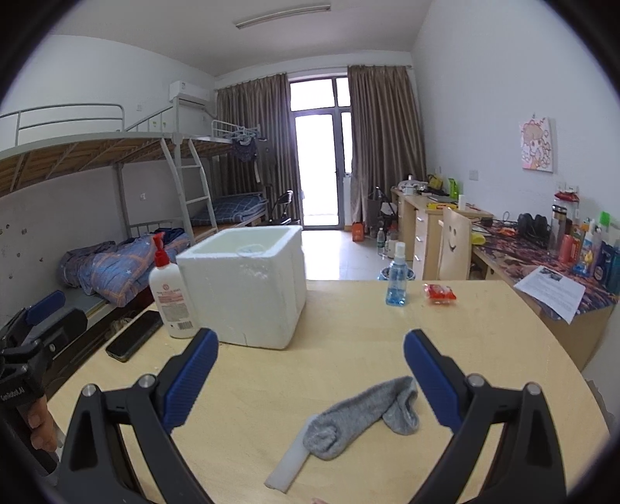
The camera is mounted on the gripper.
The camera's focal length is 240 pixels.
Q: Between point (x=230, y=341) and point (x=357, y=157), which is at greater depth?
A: point (x=357, y=157)
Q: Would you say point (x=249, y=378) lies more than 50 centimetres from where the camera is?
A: No.
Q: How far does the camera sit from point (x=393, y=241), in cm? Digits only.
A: 261
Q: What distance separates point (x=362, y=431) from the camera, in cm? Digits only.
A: 22
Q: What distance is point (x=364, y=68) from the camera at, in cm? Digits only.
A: 268
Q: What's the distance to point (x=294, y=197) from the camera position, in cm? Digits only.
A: 374
